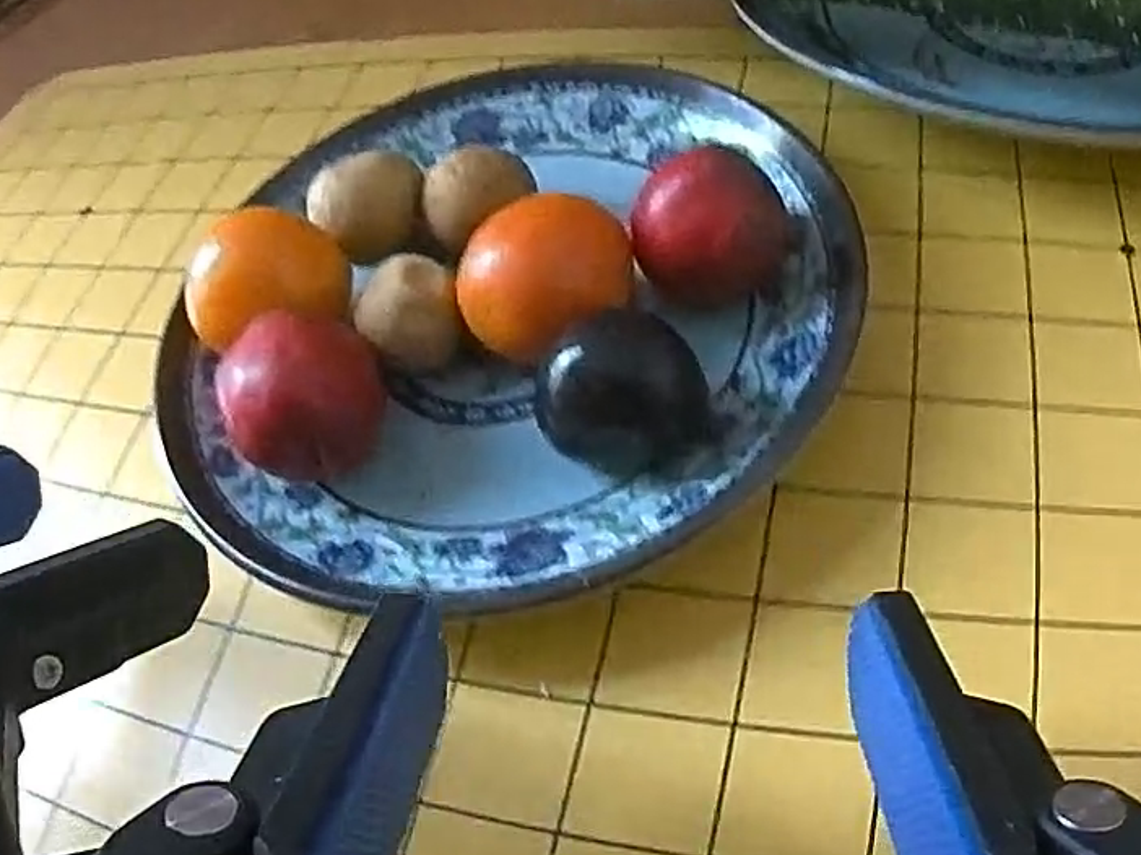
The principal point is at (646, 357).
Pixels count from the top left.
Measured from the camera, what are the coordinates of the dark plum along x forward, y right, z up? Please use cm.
(16.5, -0.5, -0.5)

